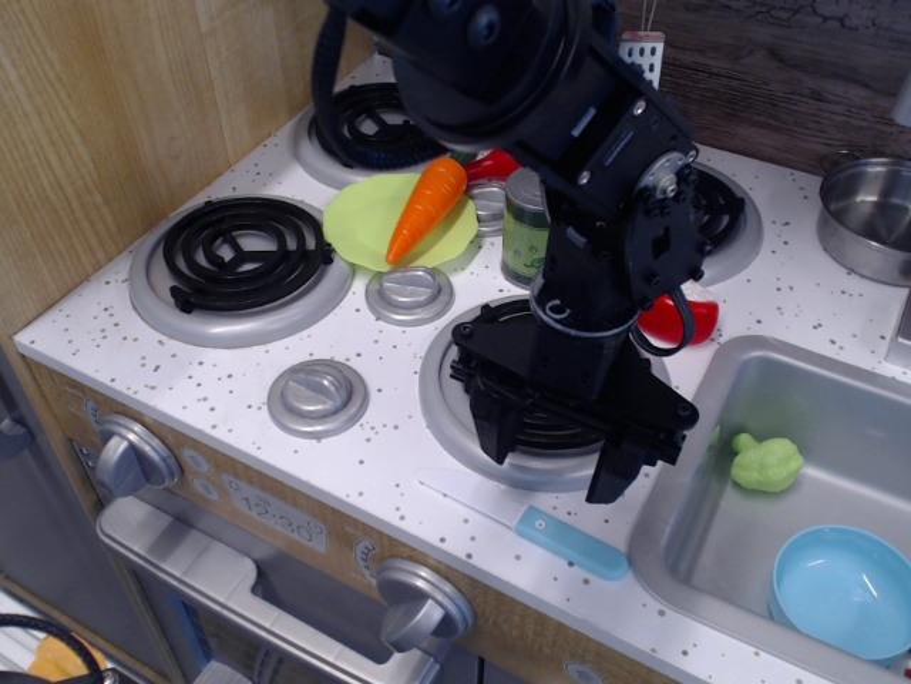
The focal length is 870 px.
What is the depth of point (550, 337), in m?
0.318
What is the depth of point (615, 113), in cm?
22.4
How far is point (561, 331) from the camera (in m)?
0.300
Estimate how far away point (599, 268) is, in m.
0.277
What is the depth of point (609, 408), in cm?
33.4
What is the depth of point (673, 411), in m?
0.333
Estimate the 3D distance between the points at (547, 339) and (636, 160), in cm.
9.8
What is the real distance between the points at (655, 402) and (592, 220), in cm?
8.8
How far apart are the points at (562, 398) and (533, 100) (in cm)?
16.9
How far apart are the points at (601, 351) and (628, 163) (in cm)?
9.2
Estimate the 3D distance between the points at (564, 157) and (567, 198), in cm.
6.8
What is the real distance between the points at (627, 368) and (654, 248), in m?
0.073
